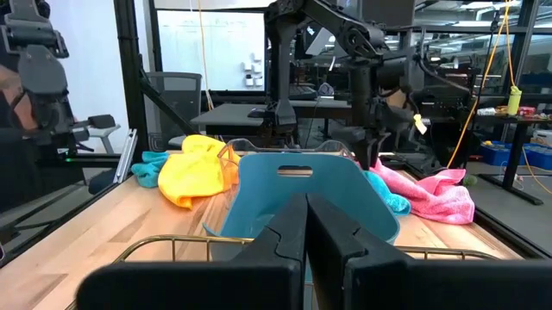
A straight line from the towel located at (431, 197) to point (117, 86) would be 126.5in long.
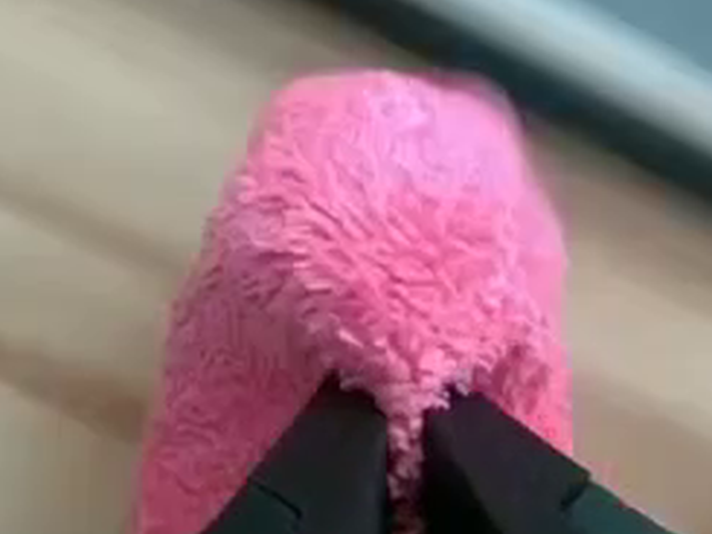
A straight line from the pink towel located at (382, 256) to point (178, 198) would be 7.1in long.
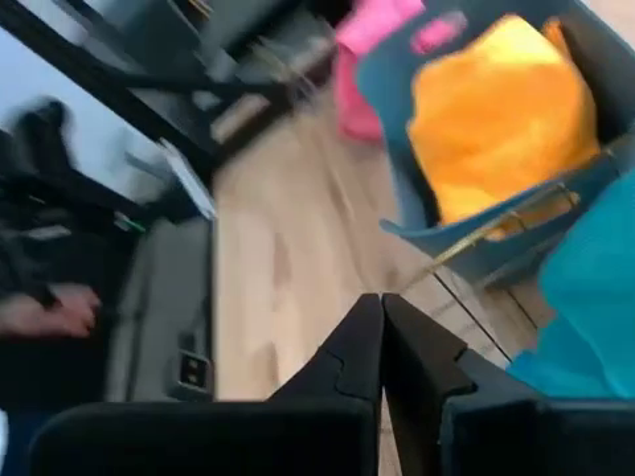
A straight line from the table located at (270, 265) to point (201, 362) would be 5.7in long.
